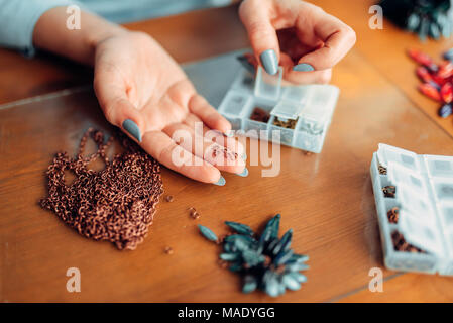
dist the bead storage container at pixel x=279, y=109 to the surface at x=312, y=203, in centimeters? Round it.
Approx. 9 cm
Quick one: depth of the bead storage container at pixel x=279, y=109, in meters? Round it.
Approx. 0.49 m
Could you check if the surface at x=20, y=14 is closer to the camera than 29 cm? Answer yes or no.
No
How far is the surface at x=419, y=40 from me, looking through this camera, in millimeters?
Approx. 636 mm
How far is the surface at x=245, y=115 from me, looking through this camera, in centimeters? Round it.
Approx. 50 cm
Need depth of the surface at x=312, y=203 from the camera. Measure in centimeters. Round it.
Approx. 44 cm
